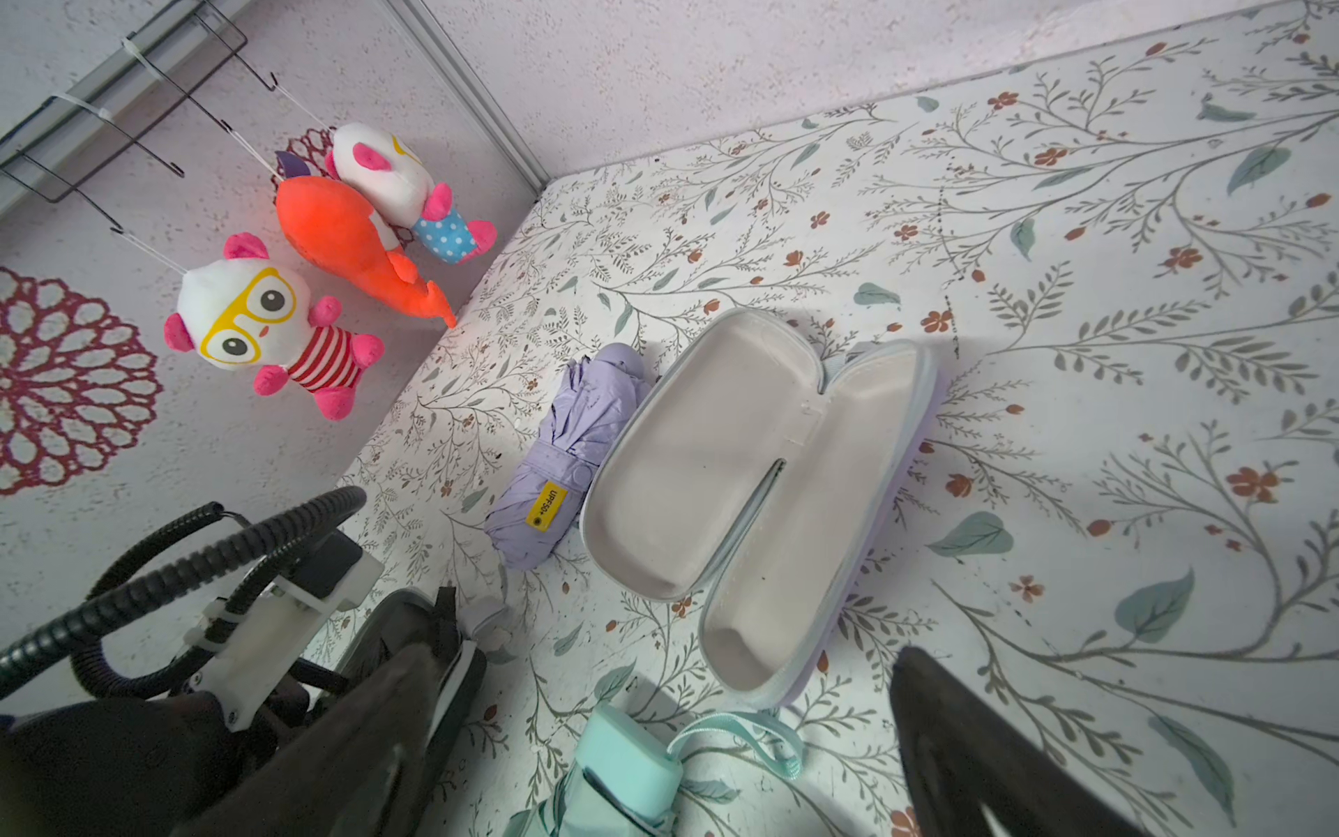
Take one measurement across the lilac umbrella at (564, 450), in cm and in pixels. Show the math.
Physical size: about 17.2 cm
Edges: (502, 558), (627, 345)
Apparent size = sqrt((627 - 502)^2 + (558 - 345)^2) = 247 px
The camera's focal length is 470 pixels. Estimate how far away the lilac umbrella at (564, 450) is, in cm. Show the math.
Distance from the camera = focal length * physical size / apparent size = 470 * 17.2 / 247 = 32.7 cm
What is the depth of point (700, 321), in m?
0.399
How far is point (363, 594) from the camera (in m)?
0.270
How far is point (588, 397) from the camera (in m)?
0.349
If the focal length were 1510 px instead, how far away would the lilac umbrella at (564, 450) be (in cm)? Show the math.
Distance from the camera = focal length * physical size / apparent size = 1510 * 17.2 / 247 = 105.1 cm
